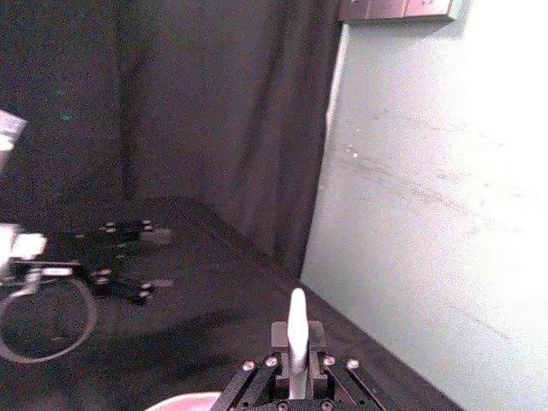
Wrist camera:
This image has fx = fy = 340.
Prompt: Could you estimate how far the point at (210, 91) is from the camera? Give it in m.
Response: about 0.798 meters

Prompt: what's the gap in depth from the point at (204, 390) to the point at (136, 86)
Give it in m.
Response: about 0.372 meters

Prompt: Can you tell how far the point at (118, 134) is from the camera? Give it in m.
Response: about 0.756 meters

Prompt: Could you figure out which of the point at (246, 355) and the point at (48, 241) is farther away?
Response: the point at (246, 355)

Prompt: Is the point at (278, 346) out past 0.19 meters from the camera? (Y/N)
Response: N

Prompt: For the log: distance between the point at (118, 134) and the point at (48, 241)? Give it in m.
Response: about 0.460 meters

